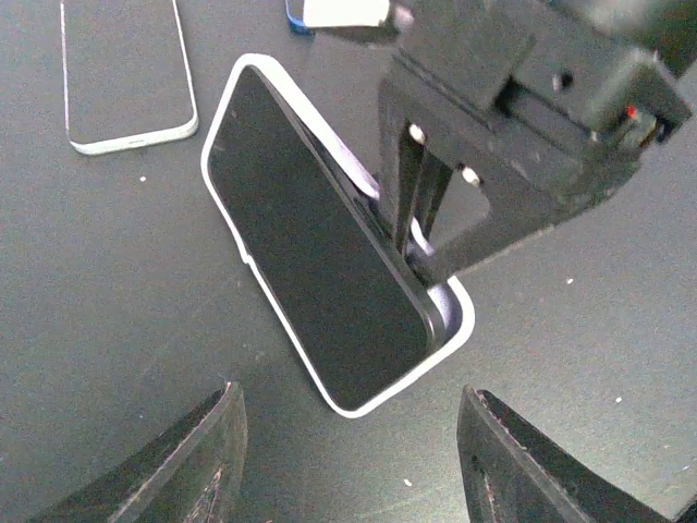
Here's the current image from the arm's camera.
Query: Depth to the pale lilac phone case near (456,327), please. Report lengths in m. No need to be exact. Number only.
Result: 0.15
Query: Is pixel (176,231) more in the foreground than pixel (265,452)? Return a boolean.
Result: False
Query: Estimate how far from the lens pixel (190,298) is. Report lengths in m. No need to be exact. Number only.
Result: 0.21
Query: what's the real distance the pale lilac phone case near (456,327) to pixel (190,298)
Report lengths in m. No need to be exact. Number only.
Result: 0.13
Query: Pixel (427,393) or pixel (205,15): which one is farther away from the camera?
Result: pixel (205,15)
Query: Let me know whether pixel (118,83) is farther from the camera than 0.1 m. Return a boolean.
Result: True
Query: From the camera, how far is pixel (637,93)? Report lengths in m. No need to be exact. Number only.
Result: 0.07
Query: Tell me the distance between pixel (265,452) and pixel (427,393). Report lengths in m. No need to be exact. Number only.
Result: 0.07
